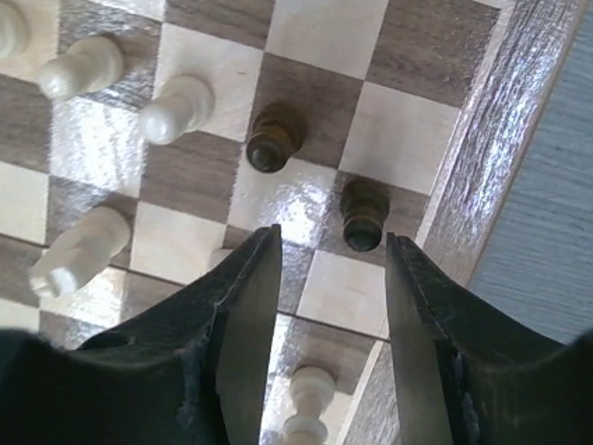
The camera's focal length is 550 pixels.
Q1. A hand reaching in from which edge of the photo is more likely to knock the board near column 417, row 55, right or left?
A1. right

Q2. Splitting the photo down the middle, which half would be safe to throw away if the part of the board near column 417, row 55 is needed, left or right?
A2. left

